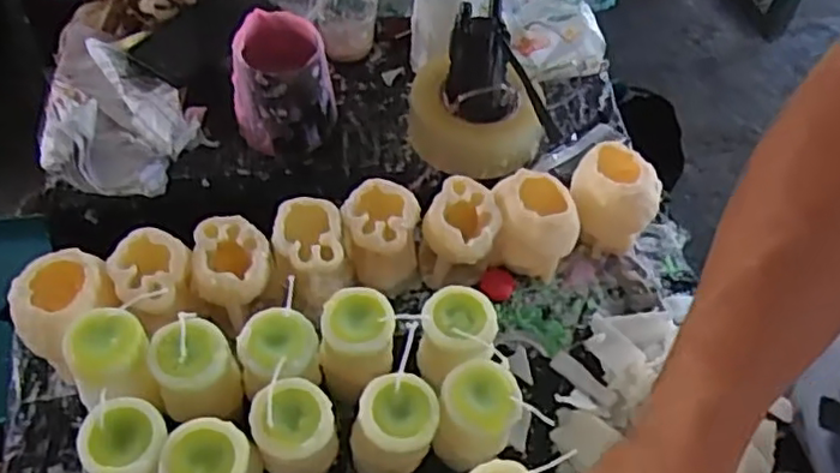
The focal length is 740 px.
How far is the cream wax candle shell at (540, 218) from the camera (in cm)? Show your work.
Endpoints: (534, 170), (534, 277)
Actual span ≈ 9.3 cm
Span in pixels = 277 - 170 = 107 px
Depth = focal length × actual span / span in pixels = 740 × 9.3 / 107 = 64.3 cm
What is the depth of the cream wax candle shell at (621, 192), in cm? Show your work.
Endpoints: (616, 141), (616, 254)
Actual span ≈ 10.2 cm
Span in pixels = 254 - 141 = 113 px
Depth = focal length × actual span / span in pixels = 740 × 10.2 / 113 = 66.8 cm
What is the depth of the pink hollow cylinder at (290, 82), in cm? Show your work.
Endpoints: (284, 11), (284, 154)
Actual span ≈ 13.8 cm
Span in pixels = 154 - 11 = 143 px
Depth = focal length × actual span / span in pixels = 740 × 13.8 / 143 = 71.4 cm
